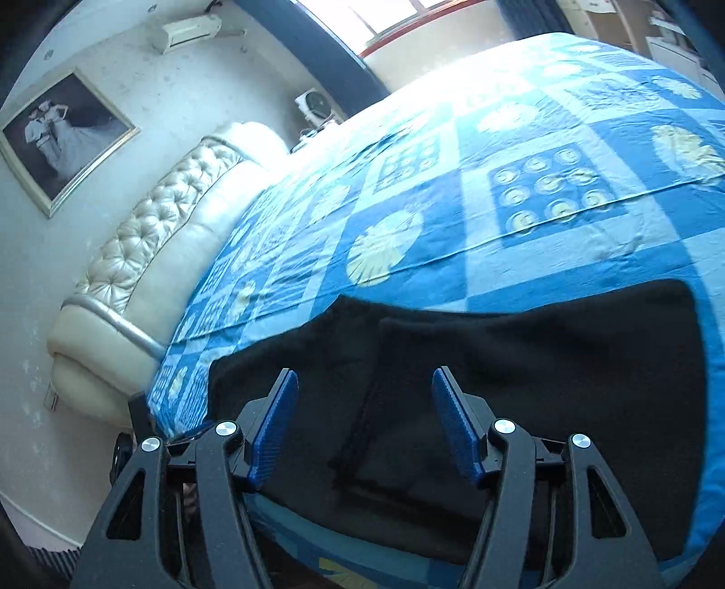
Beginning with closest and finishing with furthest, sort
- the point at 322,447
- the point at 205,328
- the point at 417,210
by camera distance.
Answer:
the point at 322,447 → the point at 417,210 → the point at 205,328

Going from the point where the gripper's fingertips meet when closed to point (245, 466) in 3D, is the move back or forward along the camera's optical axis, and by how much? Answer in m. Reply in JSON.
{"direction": "back", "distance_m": 0.064}

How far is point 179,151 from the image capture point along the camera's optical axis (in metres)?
1.31

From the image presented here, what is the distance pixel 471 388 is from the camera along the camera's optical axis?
0.576 ft

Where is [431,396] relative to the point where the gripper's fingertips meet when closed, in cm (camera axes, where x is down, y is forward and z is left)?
(3.0, 6.0, -4.5)

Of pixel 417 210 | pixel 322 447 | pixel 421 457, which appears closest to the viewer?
pixel 421 457

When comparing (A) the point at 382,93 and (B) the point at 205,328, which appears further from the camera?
(A) the point at 382,93

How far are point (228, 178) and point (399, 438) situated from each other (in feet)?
5.27

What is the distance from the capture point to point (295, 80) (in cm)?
212.3

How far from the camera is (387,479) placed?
16.9 centimetres

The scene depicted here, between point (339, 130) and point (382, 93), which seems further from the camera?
point (382, 93)

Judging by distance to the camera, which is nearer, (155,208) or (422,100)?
(422,100)

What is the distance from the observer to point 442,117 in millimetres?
513

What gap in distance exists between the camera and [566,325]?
148mm

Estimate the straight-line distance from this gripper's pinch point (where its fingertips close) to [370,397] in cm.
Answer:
9.9

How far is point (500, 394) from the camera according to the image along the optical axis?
0.524ft

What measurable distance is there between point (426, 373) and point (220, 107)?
2.44 meters

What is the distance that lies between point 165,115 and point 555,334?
2.30 metres

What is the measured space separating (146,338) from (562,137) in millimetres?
1328

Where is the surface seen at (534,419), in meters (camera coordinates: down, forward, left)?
(0.069, 0.136, -0.101)

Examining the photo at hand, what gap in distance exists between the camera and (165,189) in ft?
3.56

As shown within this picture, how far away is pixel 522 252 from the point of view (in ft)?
0.74

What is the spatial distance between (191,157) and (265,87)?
1387 millimetres

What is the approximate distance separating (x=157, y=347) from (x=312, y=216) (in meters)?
0.85

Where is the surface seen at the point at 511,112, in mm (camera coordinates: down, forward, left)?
(-336, 353, -252)

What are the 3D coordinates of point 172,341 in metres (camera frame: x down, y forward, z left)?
(0.141, 0.869, 0.744)

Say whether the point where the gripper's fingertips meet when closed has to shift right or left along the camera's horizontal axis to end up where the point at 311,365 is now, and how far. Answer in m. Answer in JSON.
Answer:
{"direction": "left", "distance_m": 0.059}
